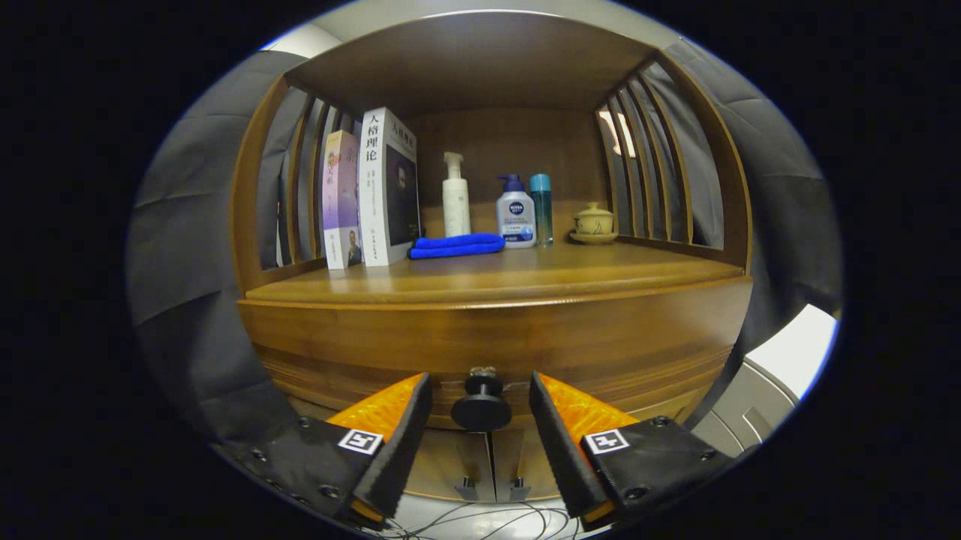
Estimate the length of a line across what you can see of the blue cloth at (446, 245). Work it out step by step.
Real span ≈ 13.3 cm
Opposite edges: (411, 249), (504, 241)
Span in the image = √((504 - 411)² + (249 - 241)²) = 93 px
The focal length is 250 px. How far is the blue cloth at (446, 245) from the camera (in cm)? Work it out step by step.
Distance from the camera = focal length · real span / span in the image = 250 · 13.3 / 93 = 35.8 cm
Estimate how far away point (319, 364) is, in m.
0.17
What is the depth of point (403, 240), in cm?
35.0
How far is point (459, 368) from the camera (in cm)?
16.3
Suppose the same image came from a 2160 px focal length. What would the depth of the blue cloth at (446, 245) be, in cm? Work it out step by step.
Distance from the camera = focal length · real span / span in the image = 2160 · 13.3 / 93 = 308.9 cm
